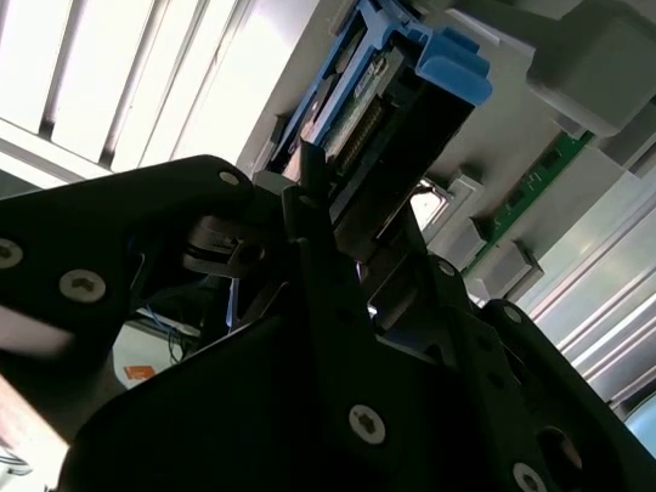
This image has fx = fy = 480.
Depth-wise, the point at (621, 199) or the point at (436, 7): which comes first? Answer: point at (436, 7)
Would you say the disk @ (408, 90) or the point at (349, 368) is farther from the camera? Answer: disk @ (408, 90)
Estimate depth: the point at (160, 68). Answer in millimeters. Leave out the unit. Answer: 270
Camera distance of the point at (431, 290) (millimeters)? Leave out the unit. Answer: 115
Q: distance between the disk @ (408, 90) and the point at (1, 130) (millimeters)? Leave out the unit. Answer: 286
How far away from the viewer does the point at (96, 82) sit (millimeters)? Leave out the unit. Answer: 275
